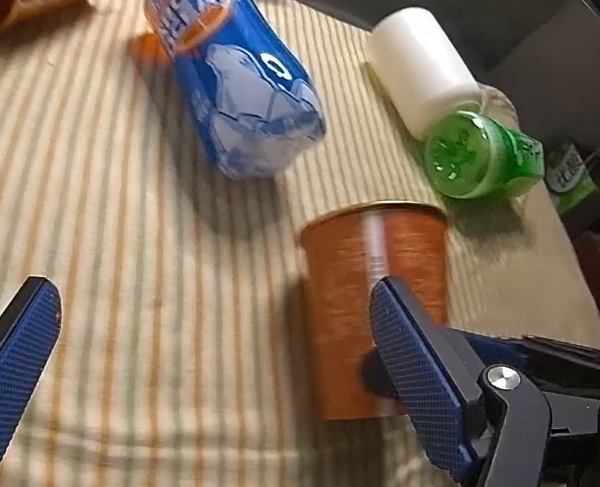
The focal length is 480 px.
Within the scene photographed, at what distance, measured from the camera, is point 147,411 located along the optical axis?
0.555ft

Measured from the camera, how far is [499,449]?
0.07 meters

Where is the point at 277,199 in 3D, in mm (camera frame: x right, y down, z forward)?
(-12, -24, 264)

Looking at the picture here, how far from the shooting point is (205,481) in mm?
169

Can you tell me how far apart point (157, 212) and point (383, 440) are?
0.523 feet

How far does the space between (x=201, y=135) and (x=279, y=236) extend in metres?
0.07

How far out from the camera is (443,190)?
360 mm

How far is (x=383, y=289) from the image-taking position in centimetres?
11.8

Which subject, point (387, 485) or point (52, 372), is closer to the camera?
point (52, 372)

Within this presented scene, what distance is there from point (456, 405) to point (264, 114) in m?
0.16

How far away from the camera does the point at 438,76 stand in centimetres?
34.4

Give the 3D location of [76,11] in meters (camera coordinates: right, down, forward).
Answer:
(-0.135, -0.141, 0.243)

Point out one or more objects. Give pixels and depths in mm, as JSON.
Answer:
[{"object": "green bottle", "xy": [481, 156], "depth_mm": 329}, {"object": "white bottle", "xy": [419, 67], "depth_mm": 350}, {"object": "blue bottle", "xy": [234, 67], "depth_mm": 213}]

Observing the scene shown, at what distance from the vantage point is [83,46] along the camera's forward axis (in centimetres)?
23.5

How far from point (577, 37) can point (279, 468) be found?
679 millimetres

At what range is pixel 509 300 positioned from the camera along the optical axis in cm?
35.1

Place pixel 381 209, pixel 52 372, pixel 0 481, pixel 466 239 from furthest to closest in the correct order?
pixel 466 239 > pixel 381 209 > pixel 52 372 > pixel 0 481

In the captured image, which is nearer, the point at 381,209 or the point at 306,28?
the point at 381,209
